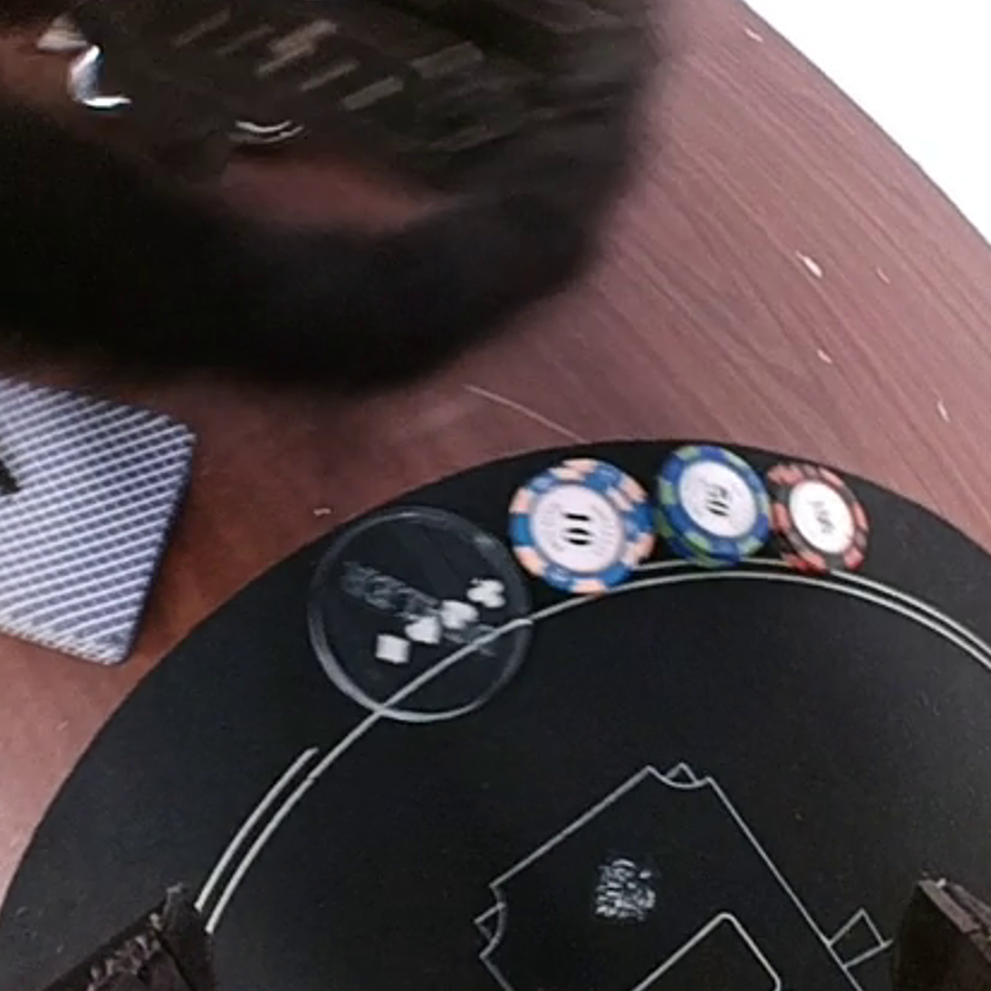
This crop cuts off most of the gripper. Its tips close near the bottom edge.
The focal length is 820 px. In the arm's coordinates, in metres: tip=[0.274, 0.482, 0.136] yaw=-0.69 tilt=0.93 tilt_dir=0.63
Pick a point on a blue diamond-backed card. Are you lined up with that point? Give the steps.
Blue diamond-backed card: pixel (49, 565)
Going straight down, the gripper lands at: (422, 927)
Gap right in the image ≈ -0.107 m
Gap up in the image ≈ 0.082 m
Image right, in the arm's axes = (cos(yaw), sin(yaw)) = (cos(-0.69), sin(-0.69)) = (0.771, -0.637)
Image up, in the arm's axes = (-sin(yaw), cos(yaw)) = (0.637, 0.771)
Move = gap right × image right + gap up × image up = -0.107 × (0.771, -0.637) + 0.082 × (0.637, 0.771) = (-0.030, 0.131) m
New position = tip + move = (0.274, 0.482) + (-0.030, 0.131) = (0.244, 0.613) m
Distance to move = √((-0.030)² + 0.131²) = 0.134 m
Lined up (within 0.02 m)? 0.134 ≥ 0.02, so no
